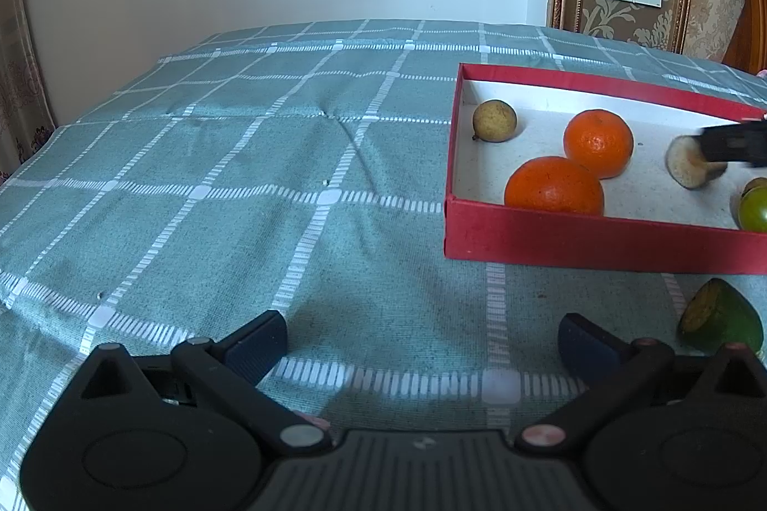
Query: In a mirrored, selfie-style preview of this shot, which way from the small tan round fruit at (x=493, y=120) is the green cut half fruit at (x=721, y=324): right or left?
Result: Left.
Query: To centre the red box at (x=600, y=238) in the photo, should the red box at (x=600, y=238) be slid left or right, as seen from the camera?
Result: Left.
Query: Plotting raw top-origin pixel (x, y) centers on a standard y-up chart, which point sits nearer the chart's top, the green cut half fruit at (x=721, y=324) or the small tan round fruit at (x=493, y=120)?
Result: The green cut half fruit.
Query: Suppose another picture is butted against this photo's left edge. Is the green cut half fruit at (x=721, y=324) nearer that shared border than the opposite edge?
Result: No.
